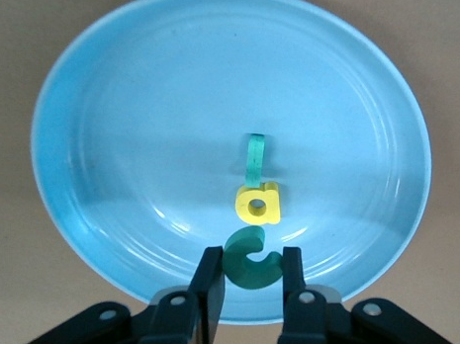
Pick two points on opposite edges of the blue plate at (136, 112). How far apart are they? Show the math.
Actual span ~ 19.1 cm
Edges: (31, 144), (428, 142)
Apparent span = sqrt((428 - 31)**2 + (144 - 142)**2) = 397 px
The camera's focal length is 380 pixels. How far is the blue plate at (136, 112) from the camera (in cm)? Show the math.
Depth = focal length * actual span / apparent span = 380 * 19.1 / 397 = 18.3 cm
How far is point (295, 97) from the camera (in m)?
0.197
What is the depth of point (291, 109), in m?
0.200
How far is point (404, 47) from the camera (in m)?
0.190
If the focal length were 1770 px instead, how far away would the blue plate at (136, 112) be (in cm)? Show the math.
Depth = focal length * actual span / apparent span = 1770 * 19.1 / 397 = 85.2 cm
